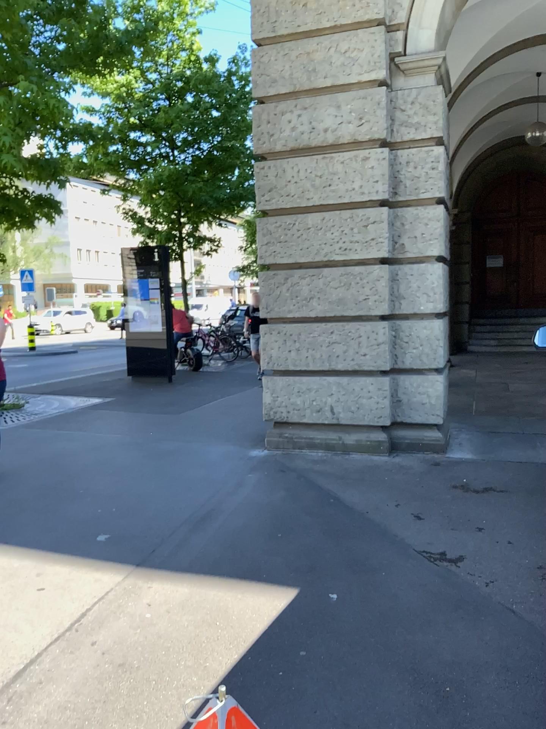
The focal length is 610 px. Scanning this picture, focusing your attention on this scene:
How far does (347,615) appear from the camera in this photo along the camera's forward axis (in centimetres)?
282

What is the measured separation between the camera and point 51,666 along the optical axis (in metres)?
2.40

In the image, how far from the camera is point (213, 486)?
4770 mm

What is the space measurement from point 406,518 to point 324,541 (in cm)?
69

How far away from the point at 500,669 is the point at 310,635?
2.55 feet

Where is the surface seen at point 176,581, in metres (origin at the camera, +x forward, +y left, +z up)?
(3.18, 0.51, -1.14)

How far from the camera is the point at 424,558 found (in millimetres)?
3438

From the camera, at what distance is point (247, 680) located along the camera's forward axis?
2.33 metres

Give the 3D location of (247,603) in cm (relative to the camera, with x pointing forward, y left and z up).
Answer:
(292, 13, -115)

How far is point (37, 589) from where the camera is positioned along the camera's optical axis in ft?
10.1

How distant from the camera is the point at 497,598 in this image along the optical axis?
2973 millimetres

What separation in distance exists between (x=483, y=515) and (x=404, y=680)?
196cm

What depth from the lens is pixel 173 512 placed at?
4.21 m

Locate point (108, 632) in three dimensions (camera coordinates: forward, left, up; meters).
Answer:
(2.67, 0.73, -1.18)

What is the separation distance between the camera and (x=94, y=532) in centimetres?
387
